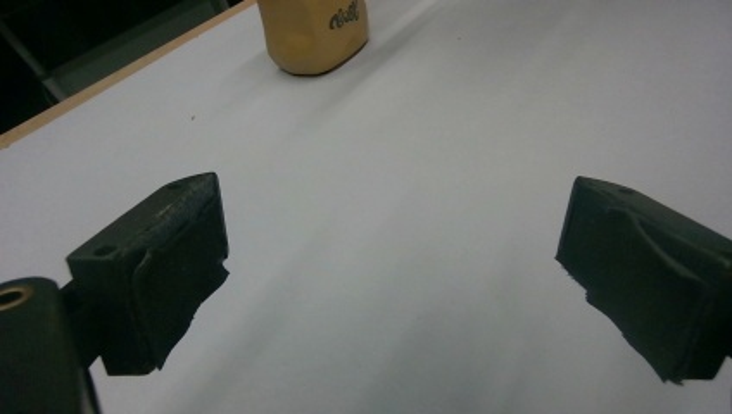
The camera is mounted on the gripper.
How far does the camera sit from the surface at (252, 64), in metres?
~0.330 metres
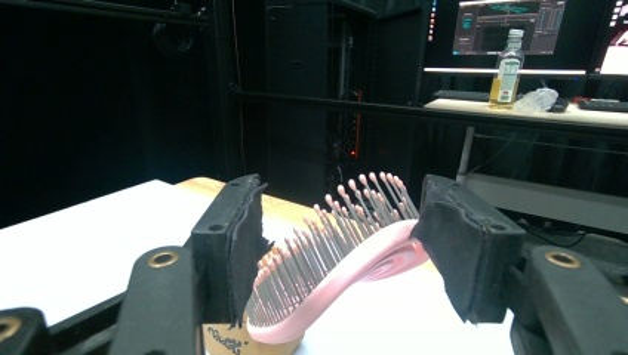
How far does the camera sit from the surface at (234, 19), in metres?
~1.348 metres
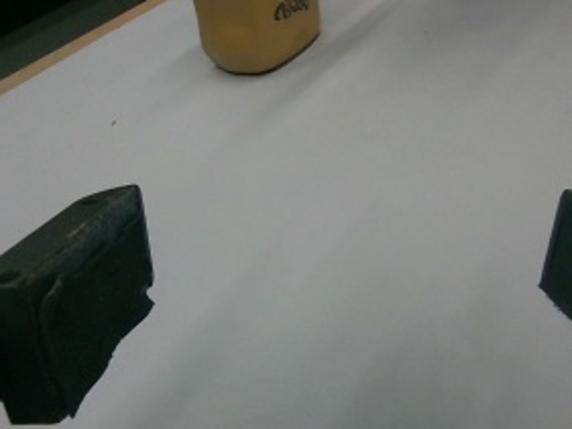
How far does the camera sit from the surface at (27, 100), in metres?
~0.355 metres
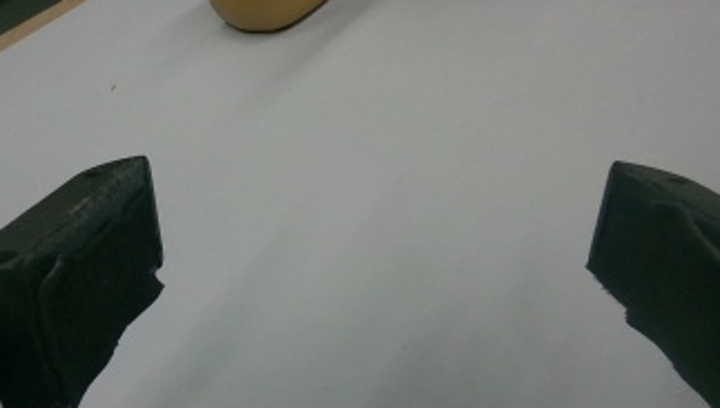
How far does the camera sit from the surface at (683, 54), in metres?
~0.210 metres
